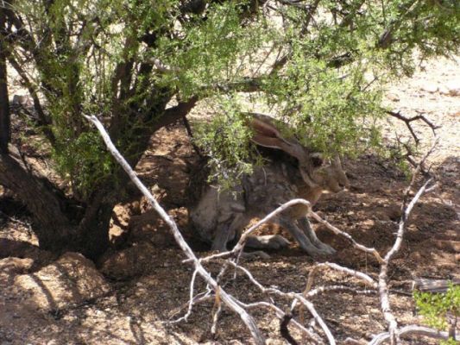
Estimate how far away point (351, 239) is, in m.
3.22
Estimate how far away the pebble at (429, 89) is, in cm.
1084.4
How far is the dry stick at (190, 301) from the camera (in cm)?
342.0
